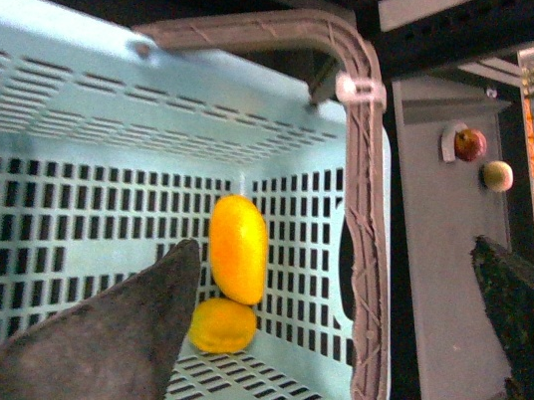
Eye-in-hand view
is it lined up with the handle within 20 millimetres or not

no

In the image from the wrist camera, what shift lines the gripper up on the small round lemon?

Just 82 millimetres left and 283 millimetres down.

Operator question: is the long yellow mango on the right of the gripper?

no

